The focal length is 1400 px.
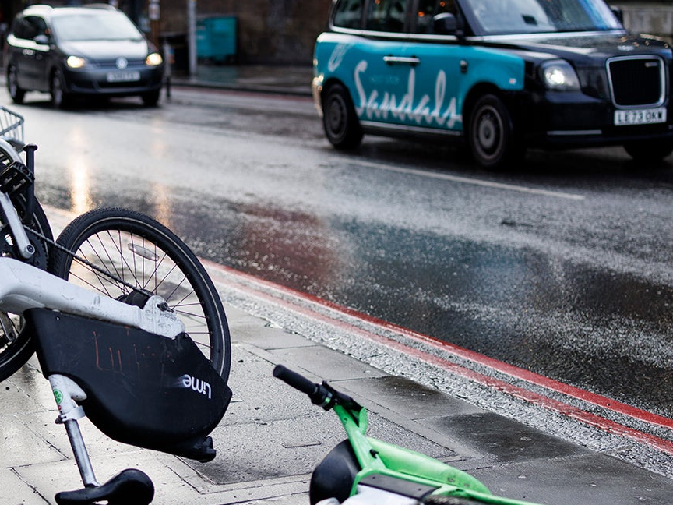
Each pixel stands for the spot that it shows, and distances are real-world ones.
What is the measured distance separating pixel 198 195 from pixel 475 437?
796cm

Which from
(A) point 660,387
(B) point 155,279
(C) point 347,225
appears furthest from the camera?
(C) point 347,225

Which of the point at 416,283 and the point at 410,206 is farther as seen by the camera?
the point at 410,206

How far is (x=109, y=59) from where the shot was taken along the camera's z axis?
23.7 metres

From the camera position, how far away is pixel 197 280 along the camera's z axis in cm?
529

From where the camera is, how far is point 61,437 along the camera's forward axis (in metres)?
5.39

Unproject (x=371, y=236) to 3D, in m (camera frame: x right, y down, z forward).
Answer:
(0.26, -0.12, 10.72)

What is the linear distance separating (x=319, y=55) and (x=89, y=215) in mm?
11724

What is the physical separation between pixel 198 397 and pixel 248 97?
23.2 meters

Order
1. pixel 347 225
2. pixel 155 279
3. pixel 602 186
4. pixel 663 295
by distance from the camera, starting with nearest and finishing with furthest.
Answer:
pixel 155 279, pixel 663 295, pixel 347 225, pixel 602 186

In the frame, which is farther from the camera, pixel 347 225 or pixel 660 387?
pixel 347 225

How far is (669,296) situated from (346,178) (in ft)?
19.4

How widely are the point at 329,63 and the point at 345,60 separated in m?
0.34

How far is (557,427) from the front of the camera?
5.82m

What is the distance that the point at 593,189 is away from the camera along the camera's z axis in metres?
13.2

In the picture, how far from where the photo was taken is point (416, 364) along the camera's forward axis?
6.81 metres

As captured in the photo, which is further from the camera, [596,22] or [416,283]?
[596,22]

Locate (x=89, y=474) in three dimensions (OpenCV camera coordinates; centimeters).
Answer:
(-70, 63, 391)

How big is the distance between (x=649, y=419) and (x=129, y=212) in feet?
7.77

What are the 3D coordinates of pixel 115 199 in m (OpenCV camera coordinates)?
(-2.05, -0.50, 12.93)

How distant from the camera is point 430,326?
775cm

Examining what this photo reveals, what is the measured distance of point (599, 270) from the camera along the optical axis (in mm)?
9368

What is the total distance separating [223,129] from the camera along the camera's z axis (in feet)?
64.6
